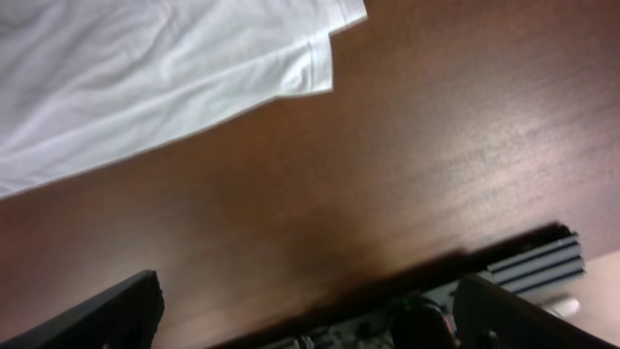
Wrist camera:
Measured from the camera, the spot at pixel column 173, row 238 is 0.37 meters away.
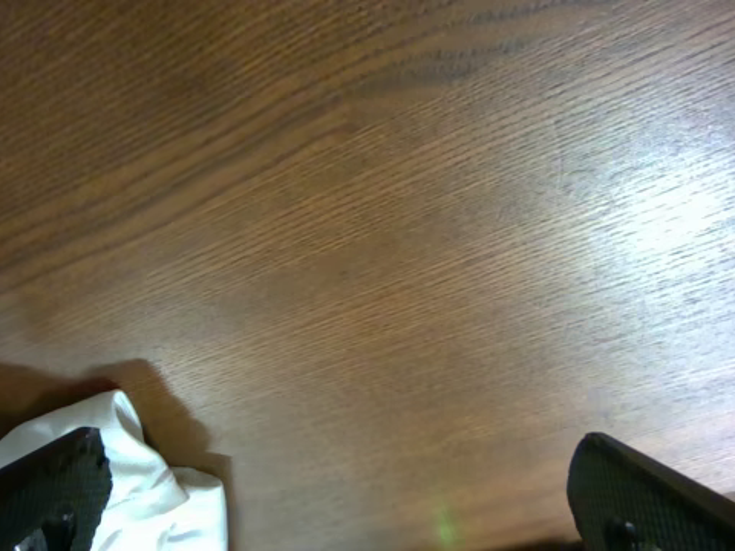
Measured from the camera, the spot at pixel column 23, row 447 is 0.25 meters away.
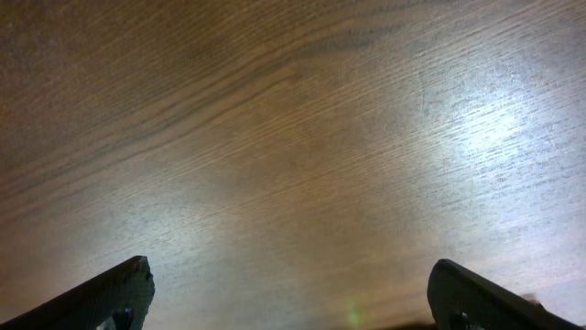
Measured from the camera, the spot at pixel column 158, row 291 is 0.31 meters away.
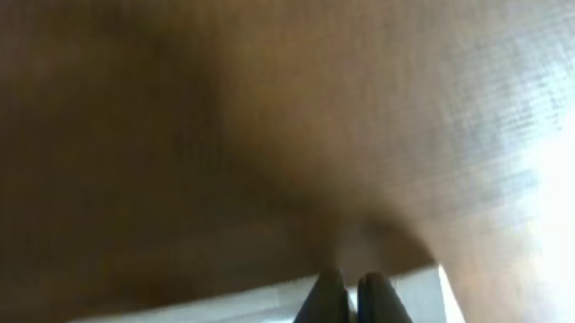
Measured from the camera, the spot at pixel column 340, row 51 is 0.12 meters away.
